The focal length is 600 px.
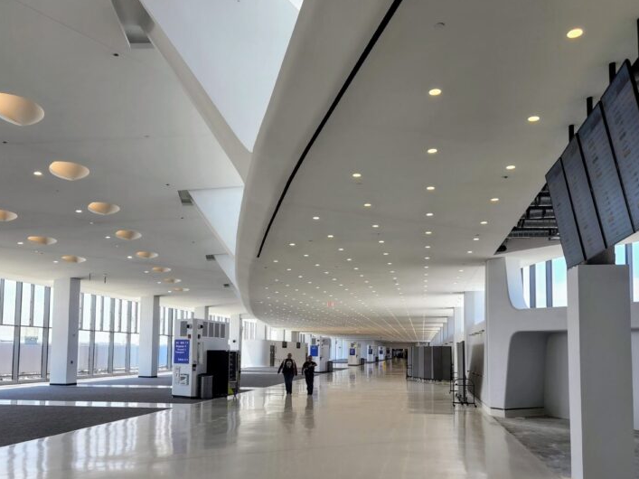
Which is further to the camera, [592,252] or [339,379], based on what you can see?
[339,379]

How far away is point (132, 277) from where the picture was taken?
3292 centimetres

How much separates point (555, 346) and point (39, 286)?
1212 inches

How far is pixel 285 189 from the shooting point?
10.8 m

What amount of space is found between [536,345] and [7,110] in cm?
1521

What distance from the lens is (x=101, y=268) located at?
29.6m

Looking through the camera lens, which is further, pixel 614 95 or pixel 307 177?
pixel 307 177

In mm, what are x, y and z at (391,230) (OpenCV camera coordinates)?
(1750, -208, 14631)

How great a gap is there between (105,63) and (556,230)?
12.7m

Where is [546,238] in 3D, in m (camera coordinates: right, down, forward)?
(6.70, -0.04, 17.84)

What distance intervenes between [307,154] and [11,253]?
20.3 m

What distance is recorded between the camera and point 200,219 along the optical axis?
18.8m

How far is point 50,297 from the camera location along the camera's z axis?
38.0 m

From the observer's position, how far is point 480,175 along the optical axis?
991 cm

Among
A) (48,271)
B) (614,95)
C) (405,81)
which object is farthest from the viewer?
(48,271)

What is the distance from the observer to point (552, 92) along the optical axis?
6.64m

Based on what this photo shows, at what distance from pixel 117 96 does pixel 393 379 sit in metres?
31.1

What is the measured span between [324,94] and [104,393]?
2178cm

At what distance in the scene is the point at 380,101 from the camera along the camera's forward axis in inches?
275

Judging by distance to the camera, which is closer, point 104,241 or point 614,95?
point 614,95

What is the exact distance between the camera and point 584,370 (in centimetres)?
837

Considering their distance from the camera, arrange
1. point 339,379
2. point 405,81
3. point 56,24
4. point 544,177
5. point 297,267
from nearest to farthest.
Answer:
point 405,81 < point 56,24 < point 544,177 < point 297,267 < point 339,379

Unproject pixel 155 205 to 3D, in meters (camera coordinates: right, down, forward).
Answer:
(-4.67, -0.97, 17.27)
